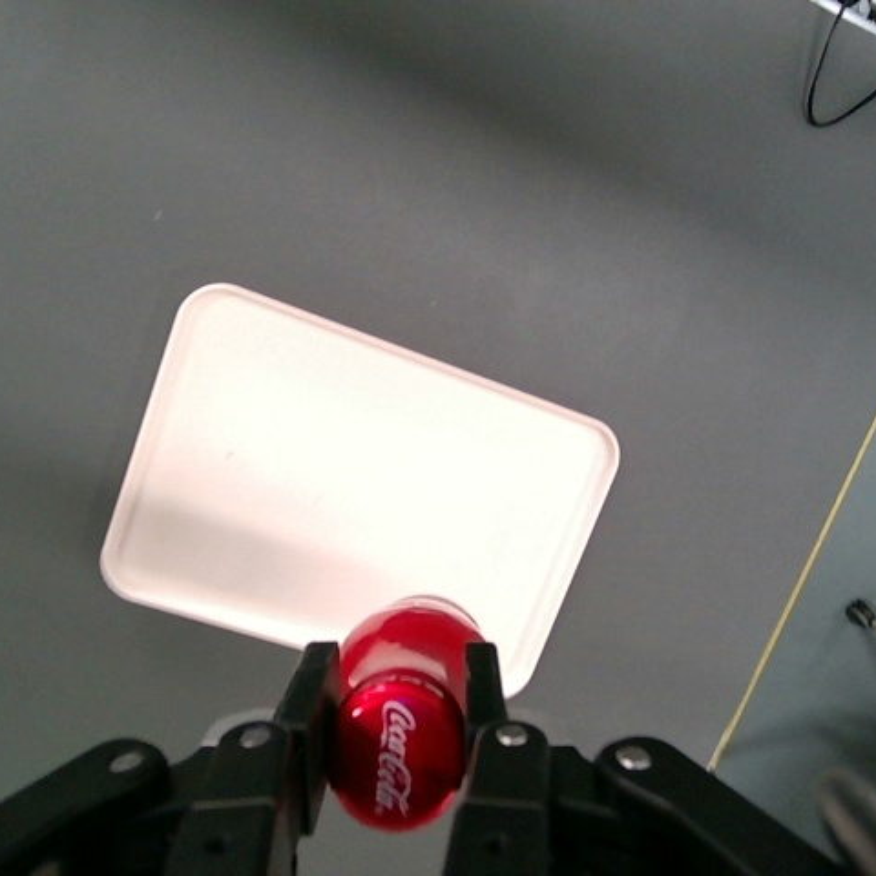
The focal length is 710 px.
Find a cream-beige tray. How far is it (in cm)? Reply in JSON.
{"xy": [354, 495], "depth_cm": 58.3}
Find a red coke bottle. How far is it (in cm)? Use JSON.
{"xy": [396, 729], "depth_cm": 13.3}
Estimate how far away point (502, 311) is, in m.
0.576
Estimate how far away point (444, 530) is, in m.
0.599
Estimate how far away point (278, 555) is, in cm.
58.2
